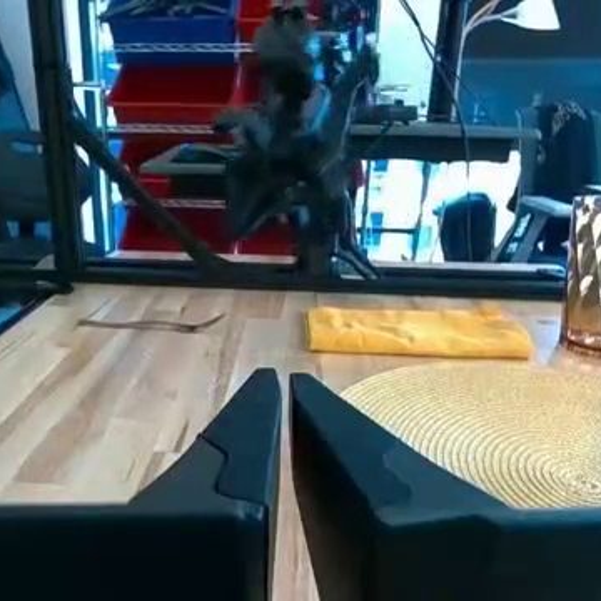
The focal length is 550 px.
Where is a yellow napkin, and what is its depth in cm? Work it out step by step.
Location: (476, 334)
Endpoints: (307, 331), (527, 335)
Size in the image = √((527 − 307)² + (335 − 331)²) = 220 px
Real size ≈ 23.2 cm
Depth = focal length × real size / size in the image = 550 × 23.2 / 220 = 58.0 cm
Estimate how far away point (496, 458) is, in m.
0.391
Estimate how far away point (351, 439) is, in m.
0.074
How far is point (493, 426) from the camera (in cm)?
43.2
